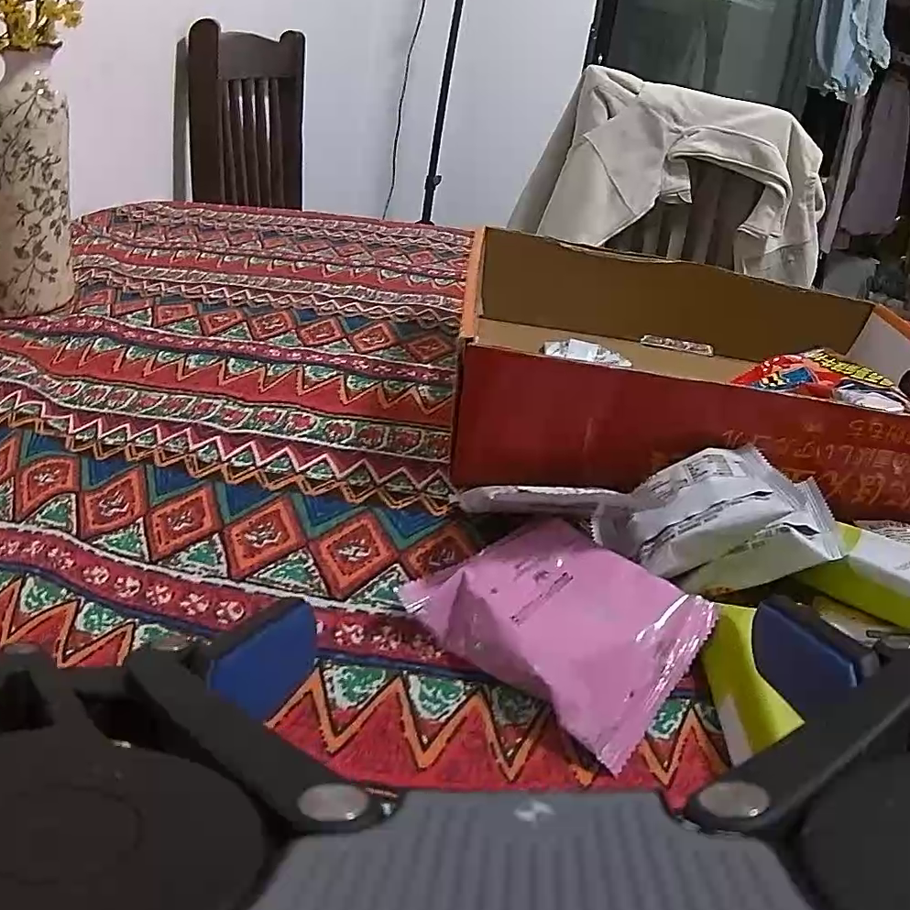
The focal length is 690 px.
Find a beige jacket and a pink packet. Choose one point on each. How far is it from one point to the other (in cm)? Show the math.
Beige jacket: at (625, 136), depth ≈ 118.2 cm
Pink packet: at (549, 611), depth ≈ 22.0 cm
Difference in the image plane ≈ 63.2 cm
Depth difference = 118.2 - 22.0 = 96.2 cm
Distance = √(difference in the image plane² + depth difference²) = √(63.2² + 96.2²) = 115.1 cm
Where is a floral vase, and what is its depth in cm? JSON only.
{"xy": [25, 119], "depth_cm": 32.4}
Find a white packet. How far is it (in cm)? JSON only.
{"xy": [804, 537], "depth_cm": 25.5}
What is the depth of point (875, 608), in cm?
22.9
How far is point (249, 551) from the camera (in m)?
0.247
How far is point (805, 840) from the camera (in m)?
0.051
